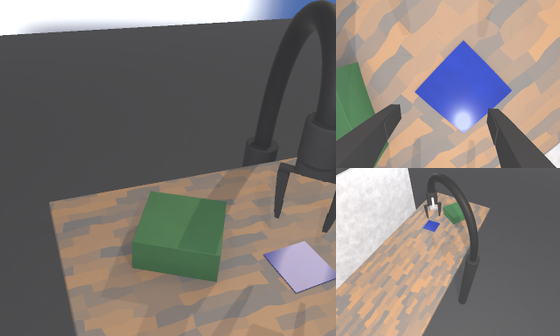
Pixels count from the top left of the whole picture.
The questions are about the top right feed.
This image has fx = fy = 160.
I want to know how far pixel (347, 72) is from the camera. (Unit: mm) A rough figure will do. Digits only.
194

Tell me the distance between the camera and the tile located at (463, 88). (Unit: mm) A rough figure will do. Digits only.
221

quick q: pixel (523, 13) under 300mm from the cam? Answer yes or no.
yes

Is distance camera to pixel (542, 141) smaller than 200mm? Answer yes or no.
no

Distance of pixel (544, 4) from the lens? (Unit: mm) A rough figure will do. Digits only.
178

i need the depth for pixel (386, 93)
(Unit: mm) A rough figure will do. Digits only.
234

